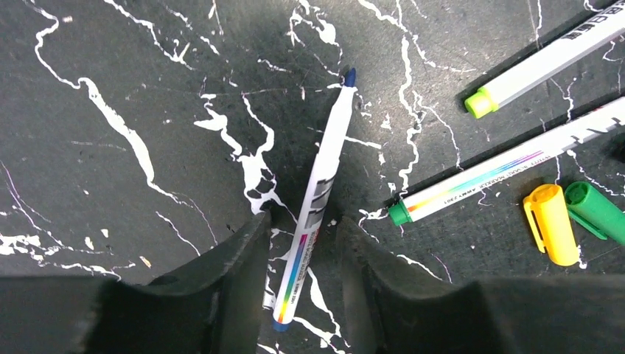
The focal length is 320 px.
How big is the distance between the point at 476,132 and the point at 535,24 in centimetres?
4.2

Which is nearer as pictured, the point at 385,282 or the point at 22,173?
the point at 385,282

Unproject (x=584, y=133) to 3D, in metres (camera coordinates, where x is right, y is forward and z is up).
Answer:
(0.107, 0.121, 0.018)

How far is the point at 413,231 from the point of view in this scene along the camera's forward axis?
0.15 metres

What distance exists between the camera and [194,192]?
14.5cm

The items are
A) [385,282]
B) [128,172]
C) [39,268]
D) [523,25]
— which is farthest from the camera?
[39,268]

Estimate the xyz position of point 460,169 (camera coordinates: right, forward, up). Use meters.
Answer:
(0.067, 0.138, 0.004)

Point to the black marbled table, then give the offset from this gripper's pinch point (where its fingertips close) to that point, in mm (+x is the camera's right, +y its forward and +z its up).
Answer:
[110,110], offset (-79, -19, 47)

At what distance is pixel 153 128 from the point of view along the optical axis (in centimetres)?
13.3

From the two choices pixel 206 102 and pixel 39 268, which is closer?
pixel 206 102

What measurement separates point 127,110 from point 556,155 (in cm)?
17.4

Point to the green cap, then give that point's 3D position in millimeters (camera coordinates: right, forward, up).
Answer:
(597, 210), at (123, 133, -13)

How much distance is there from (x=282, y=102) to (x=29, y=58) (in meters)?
0.10

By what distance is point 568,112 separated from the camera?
0.13 m

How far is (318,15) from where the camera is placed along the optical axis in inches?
4.51

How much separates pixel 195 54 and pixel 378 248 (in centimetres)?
9.7

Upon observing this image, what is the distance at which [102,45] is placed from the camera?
0.393 feet

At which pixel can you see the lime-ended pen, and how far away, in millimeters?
(545,63), 112 millimeters

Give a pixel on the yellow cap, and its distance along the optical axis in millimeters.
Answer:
(549, 225), 137 millimeters

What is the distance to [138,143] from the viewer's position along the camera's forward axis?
136 millimetres

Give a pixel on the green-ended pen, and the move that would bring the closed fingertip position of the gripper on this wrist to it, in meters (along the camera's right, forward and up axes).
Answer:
(508, 166), offset (0.084, -0.021, 0.024)

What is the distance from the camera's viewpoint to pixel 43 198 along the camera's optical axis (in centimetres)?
14.8
